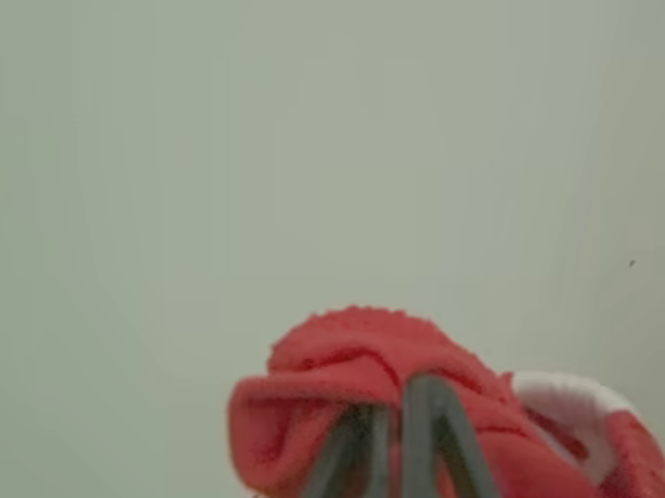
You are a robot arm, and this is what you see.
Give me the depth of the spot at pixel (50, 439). 43.0 centimeters
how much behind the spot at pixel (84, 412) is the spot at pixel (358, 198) 8.1 centimeters
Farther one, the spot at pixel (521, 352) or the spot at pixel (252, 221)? the spot at pixel (521, 352)
